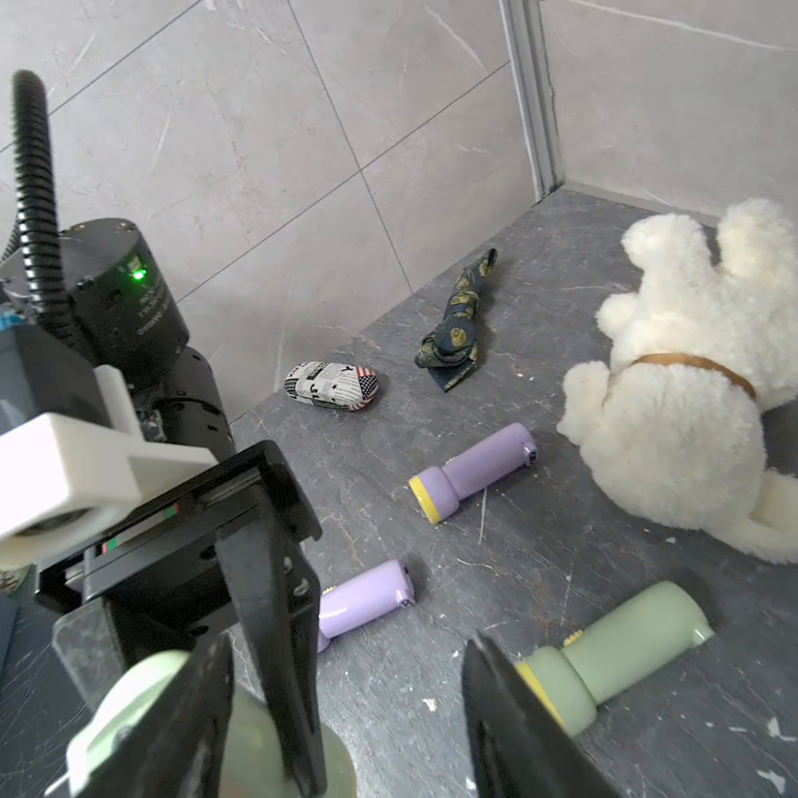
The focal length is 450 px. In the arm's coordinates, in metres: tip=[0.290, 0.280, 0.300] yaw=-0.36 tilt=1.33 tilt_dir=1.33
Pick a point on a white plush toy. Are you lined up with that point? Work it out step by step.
White plush toy: at (723, 336)
Going straight down, the gripper lands: below the picture
Gap right in the picture ≈ 0.202 m
Gap up in the picture ≈ 0.229 m
Picture right, in the arm's axes = (cos(yaw), sin(yaw)) = (cos(-0.36), sin(-0.36)) = (0.936, -0.352)
Picture up, in the arm's axes = (-sin(yaw), cos(yaw)) = (0.352, 0.936)
Move = gap right × picture right + gap up × picture up = 0.202 × (0.936, -0.352) + 0.229 × (0.352, 0.936) = (0.270, 0.143) m
New position = tip + move = (0.290, 0.280) + (0.270, 0.143) = (0.560, 0.423) m
Distance to move = √(0.270² + 0.143²) = 0.306 m
Lined up (within 0.02 m)? 0.306 ≥ 0.02, so no
